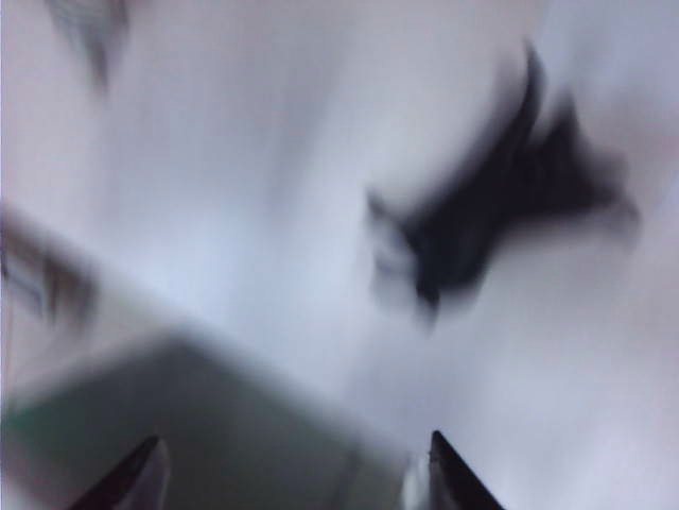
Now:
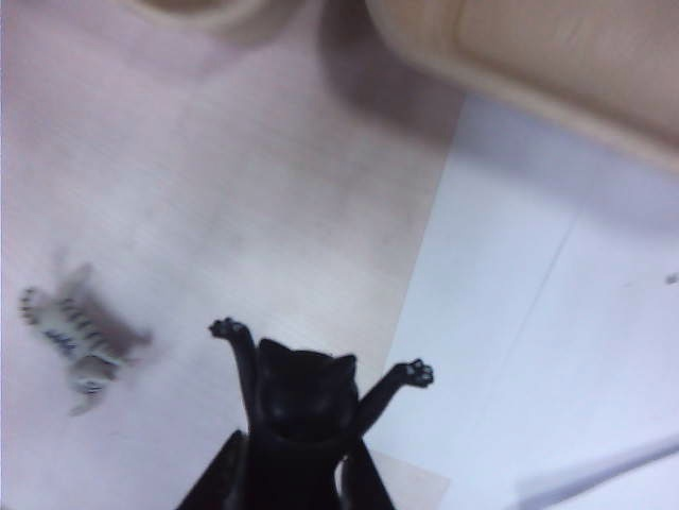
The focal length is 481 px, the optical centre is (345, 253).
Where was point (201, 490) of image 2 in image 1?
on the gripper
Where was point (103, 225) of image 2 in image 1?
out of view
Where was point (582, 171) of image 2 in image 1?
out of view
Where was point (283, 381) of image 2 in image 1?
moved
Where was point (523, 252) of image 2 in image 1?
out of view
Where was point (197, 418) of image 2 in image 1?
[244, 87]
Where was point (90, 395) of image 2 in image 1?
[104, 77]
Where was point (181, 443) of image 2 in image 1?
[229, 128]
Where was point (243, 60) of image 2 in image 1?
out of view
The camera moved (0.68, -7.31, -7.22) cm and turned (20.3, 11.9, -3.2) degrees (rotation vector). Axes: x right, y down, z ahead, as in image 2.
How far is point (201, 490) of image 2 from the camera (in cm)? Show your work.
Match in image 1: it moves with the camera, so can't triangulate
Depth ≈ 8.0 cm
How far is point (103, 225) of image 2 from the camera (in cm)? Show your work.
Match in image 1: out of view, so can't triangulate
Depth ≈ 22.9 cm
